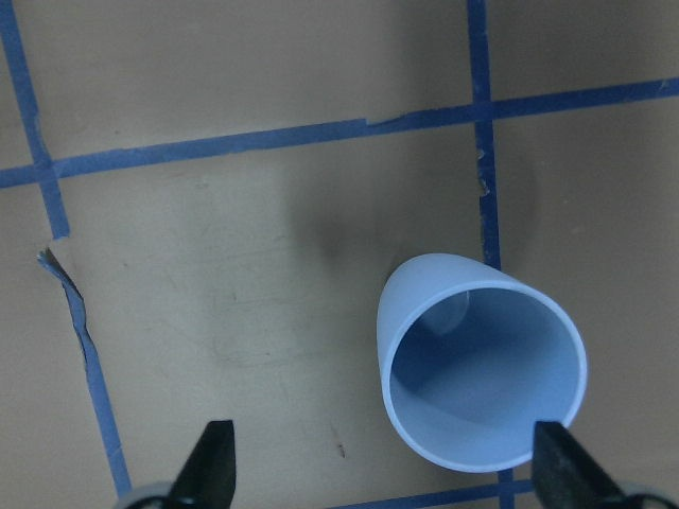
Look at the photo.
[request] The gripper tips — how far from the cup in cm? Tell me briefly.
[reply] About 12.1 centimetres straight-line.
